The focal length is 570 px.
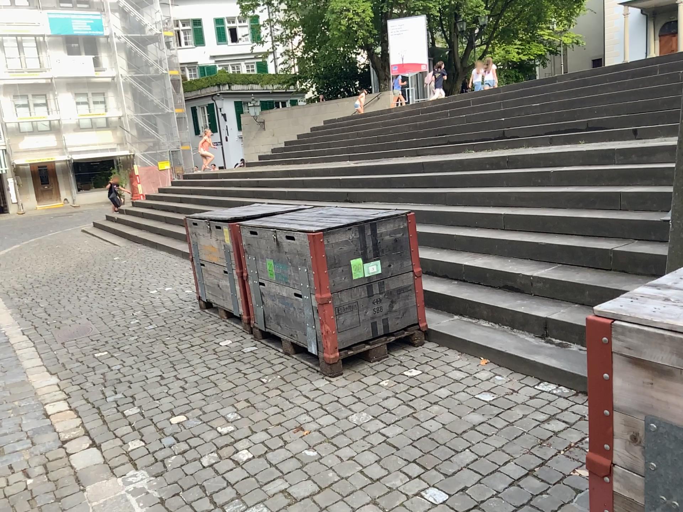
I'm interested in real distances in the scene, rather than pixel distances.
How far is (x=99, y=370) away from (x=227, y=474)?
1.96 m

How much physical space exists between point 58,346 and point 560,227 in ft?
13.7

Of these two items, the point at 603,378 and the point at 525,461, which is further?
the point at 525,461

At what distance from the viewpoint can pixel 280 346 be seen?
421 centimetres

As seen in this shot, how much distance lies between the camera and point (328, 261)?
137 inches

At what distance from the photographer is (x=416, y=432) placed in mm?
2773

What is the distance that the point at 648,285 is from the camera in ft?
5.15

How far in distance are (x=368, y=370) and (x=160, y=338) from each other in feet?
6.58

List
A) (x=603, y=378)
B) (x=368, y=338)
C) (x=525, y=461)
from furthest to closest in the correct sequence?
(x=368, y=338) > (x=525, y=461) > (x=603, y=378)

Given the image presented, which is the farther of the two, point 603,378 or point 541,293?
point 541,293

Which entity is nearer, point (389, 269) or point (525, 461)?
point (525, 461)

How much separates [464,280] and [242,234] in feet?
5.82

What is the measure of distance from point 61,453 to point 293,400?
4.09ft

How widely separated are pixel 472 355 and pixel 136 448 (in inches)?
80.6

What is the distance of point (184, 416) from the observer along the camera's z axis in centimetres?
323

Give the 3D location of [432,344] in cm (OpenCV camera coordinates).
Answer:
(66, 60, 387)

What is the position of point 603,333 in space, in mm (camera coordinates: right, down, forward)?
(673, 194, 1431)

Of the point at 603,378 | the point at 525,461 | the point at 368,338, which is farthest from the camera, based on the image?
the point at 368,338

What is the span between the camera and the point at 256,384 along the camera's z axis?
357cm

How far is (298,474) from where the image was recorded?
2.52 m

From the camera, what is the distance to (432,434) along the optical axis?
108 inches

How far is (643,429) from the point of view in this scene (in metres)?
1.38

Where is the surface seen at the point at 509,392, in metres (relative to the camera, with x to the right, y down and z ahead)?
(0.94, 0.73, 3.06)
